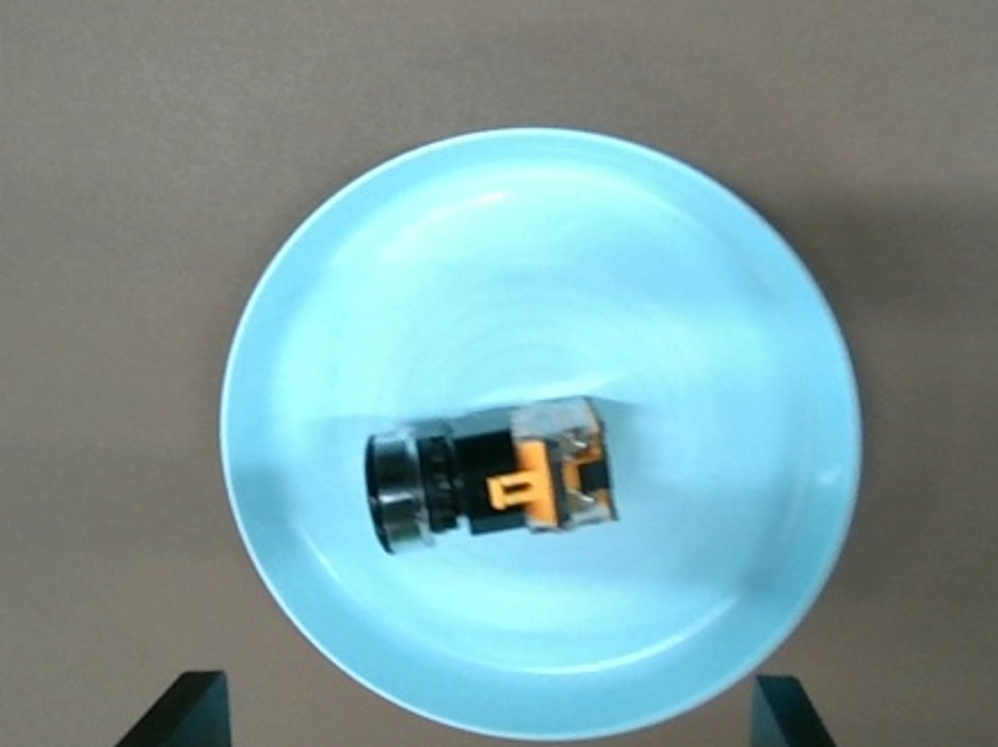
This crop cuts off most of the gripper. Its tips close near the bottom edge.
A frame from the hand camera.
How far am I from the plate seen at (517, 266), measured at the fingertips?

Around 5.4 in

